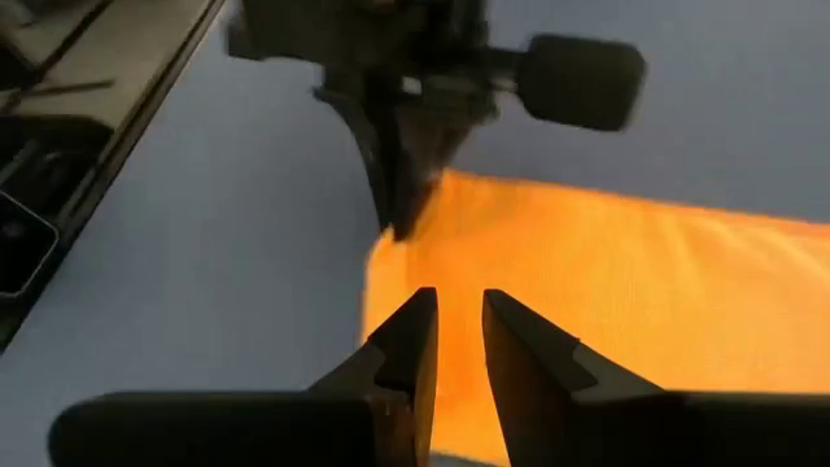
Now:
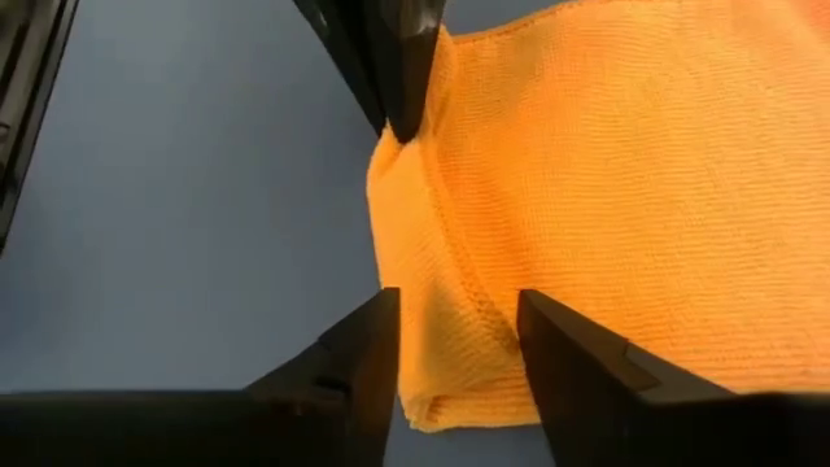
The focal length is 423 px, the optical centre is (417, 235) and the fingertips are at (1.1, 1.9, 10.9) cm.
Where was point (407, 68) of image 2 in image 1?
[413, 200]
